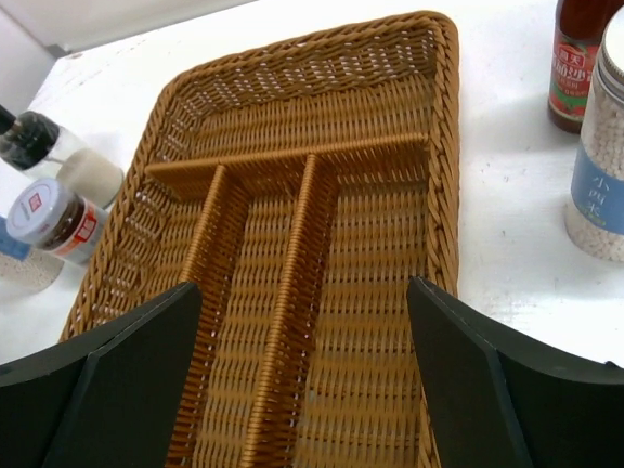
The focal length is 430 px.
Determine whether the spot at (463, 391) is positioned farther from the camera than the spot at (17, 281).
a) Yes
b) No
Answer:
b)
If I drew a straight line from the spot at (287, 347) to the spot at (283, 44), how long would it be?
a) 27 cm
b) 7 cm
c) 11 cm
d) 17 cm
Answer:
a)
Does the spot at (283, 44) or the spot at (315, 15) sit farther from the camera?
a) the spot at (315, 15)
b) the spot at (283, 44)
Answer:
a)
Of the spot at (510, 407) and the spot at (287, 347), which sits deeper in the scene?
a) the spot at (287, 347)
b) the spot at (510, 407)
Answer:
a)
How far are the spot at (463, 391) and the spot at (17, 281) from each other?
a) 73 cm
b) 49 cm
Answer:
b)
